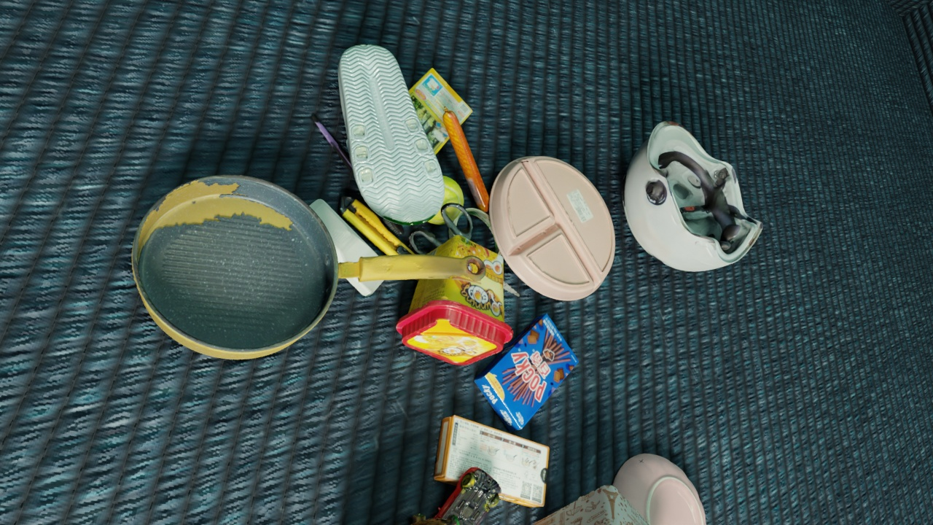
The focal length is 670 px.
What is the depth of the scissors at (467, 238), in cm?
87.7
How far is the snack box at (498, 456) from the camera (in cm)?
81.5
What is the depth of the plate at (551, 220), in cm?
98.8
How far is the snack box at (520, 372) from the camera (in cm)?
89.9
